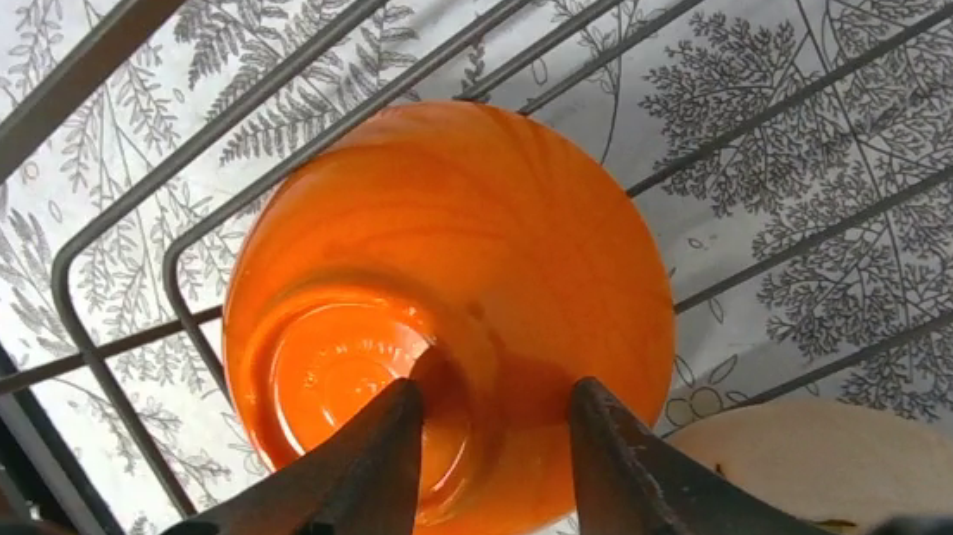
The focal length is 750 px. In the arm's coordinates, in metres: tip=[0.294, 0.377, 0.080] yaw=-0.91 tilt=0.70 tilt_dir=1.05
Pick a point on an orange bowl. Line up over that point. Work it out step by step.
Orange bowl: at (448, 258)
Spot straight below the gripper: (495, 391)
Offset right in the picture ~ -0.010 m
Offset up in the picture ~ 0.027 m
Picture right, in the arm's axes = (cos(yaw), sin(yaw)) = (cos(-0.91), sin(-0.91)) = (0.614, -0.790)
Picture up, in the arm's axes = (-sin(yaw), cos(yaw)) = (0.790, 0.614)
Move = offset right * picture right + offset up * picture up = -0.010 * (0.614, -0.790) + 0.027 * (0.790, 0.614) = (0.015, 0.024) m
Goal = tip + move = (0.294, 0.377) + (0.015, 0.024) = (0.309, 0.401) m
Distance to move = sqrt(0.015**2 + 0.024**2) = 0.028 m
Already lined up (within 0.02 m)? 0.028 >= 0.02, so no
